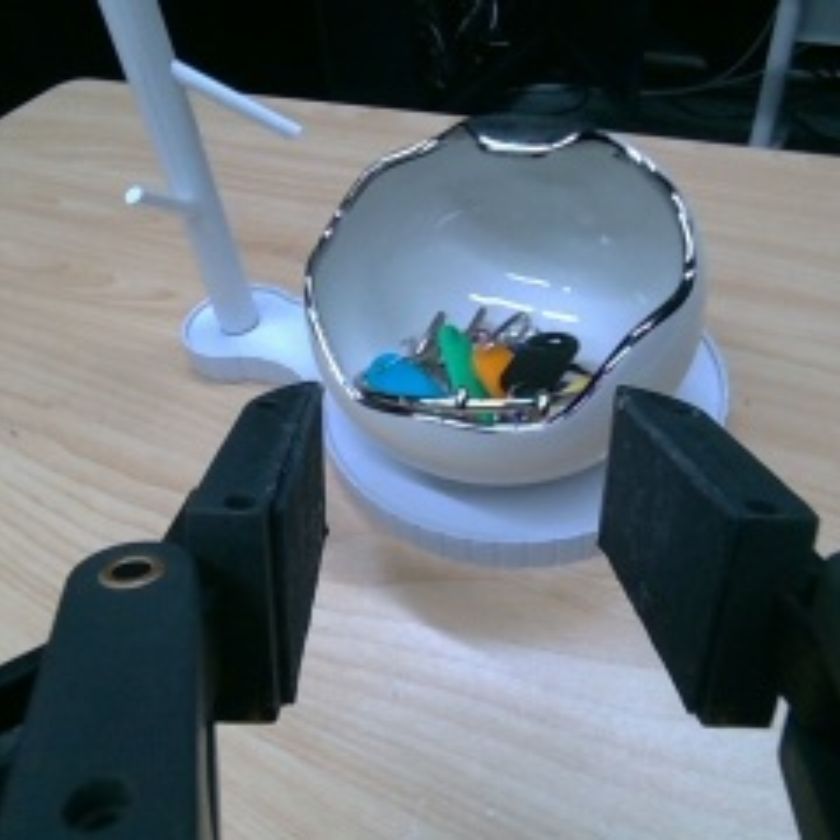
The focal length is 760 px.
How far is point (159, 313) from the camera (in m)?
0.418
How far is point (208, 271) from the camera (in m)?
0.350
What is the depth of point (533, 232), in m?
0.300
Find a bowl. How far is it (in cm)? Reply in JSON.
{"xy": [505, 288], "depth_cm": 31.3}
